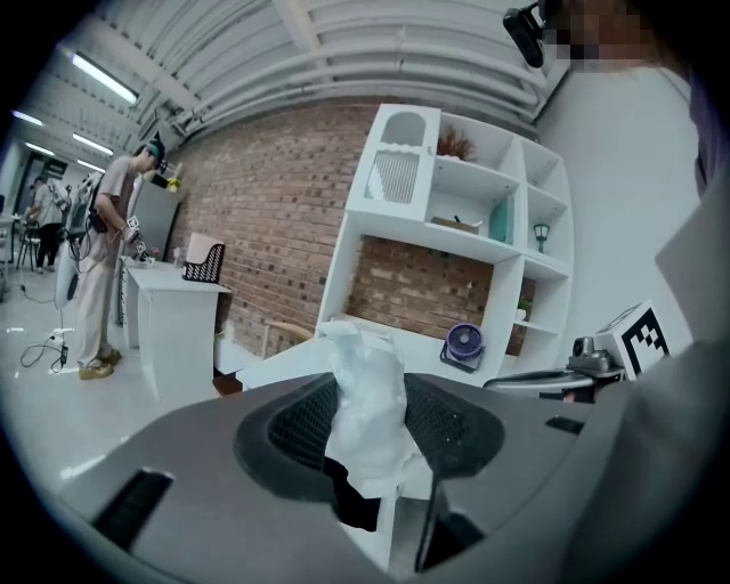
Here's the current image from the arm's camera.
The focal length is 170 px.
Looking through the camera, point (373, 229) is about 77.5 cm away.
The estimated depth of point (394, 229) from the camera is 70.7 cm.
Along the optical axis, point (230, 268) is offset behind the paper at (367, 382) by 99.6 cm.
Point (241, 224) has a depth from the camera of 108.0 cm.
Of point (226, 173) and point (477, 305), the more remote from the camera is point (226, 173).
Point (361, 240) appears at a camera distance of 93.3 cm.
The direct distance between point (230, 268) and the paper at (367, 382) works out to 143.8 cm.
